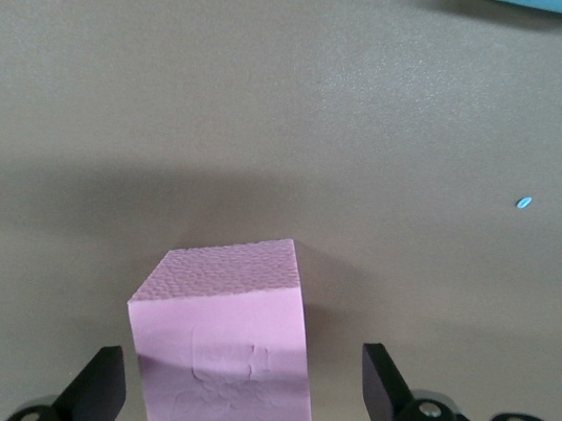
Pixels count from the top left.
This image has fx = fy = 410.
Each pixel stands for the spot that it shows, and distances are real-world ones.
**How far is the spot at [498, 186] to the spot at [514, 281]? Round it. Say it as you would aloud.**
Five centimetres

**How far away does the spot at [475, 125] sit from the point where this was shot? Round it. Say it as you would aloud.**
Eighteen centimetres

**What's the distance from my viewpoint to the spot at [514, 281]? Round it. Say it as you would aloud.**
Twenty centimetres

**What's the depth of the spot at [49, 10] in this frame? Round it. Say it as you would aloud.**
Seventeen centimetres

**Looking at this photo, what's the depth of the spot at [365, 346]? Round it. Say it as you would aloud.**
Fifteen centimetres

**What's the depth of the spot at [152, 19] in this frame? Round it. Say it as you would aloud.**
Seventeen centimetres

